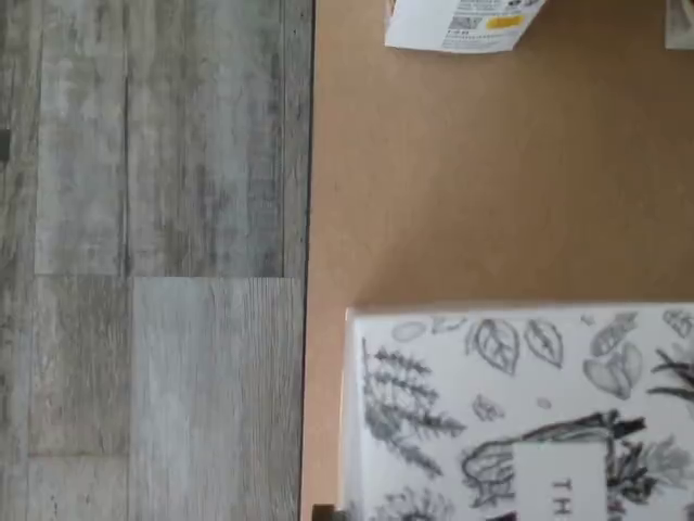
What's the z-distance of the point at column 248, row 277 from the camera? 36.5 centimeters
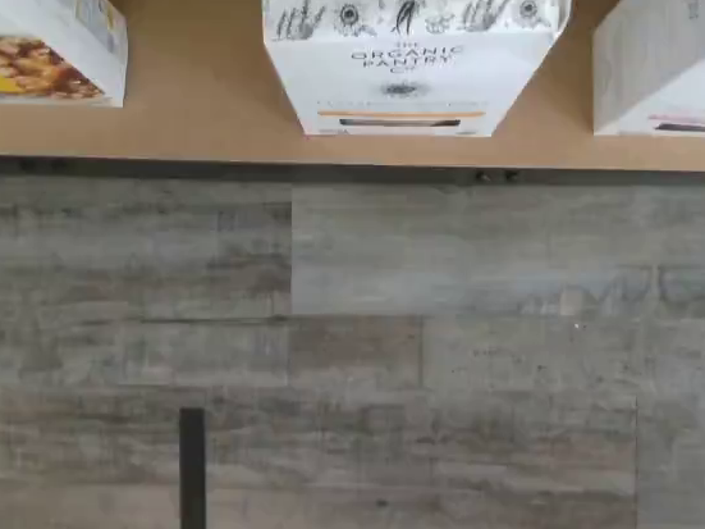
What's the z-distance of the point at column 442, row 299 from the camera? 56.3 centimeters
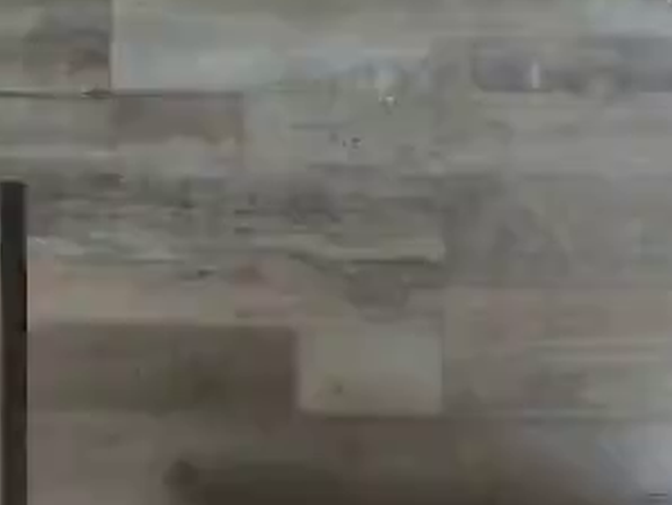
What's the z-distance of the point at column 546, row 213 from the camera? 99.5 centimeters
